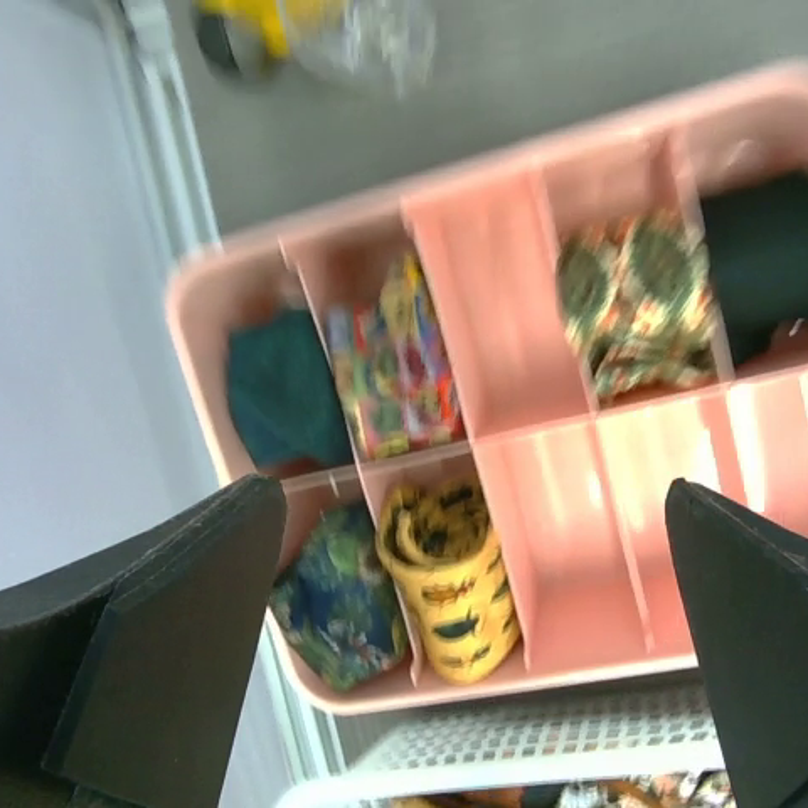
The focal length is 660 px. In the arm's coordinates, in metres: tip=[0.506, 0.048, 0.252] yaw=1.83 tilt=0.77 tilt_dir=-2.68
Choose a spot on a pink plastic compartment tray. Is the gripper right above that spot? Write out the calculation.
Pink plastic compartment tray: pixel (803, 436)
Spot straight below the gripper: (554, 391)
Offset right in the image ≈ 0.131 m
Offset up in the image ≈ -0.022 m
Image right, in the arm's axes = (cos(yaw), sin(yaw)) = (cos(1.83), sin(1.83)) = (-0.256, 0.967)
Image up, in the arm's axes = (-sin(yaw), cos(yaw)) = (-0.967, -0.256)
Move = offset right * image right + offset up * image up = 0.131 * (-0.256, 0.967) + (-0.022) * (-0.967, -0.256) = (-0.012, 0.132) m
Goal = tip + move = (0.506, 0.048) + (-0.012, 0.132) = (0.494, 0.180) m
Distance to move = sqrt((-0.012)^2 + 0.132^2) = 0.133 m
Lined up (within 0.02 m)? 0.133 >= 0.02, so no
